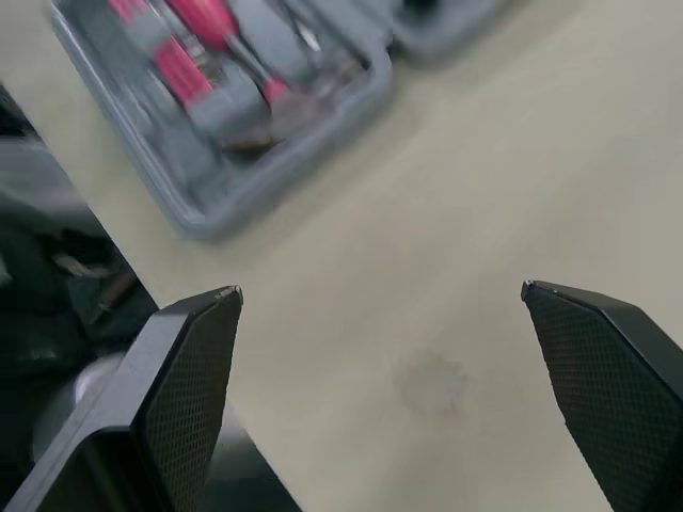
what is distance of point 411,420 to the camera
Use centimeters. About 15.3cm.
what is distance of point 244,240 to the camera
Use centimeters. About 19.2cm.
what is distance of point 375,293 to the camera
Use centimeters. About 17.1cm.
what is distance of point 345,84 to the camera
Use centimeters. About 19.2cm.
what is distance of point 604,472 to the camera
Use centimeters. About 7.4cm.
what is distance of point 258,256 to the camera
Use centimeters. About 18.8cm.
